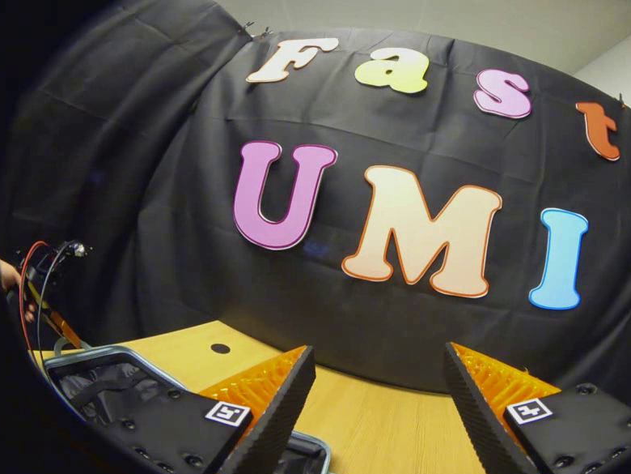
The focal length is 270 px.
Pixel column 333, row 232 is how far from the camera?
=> 25.3 inches
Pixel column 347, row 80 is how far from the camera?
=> 28.2 inches
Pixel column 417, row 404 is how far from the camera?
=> 20.1 inches
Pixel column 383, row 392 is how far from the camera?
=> 22.3 inches
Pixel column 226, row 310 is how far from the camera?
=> 30.1 inches
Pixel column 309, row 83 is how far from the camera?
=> 29.5 inches
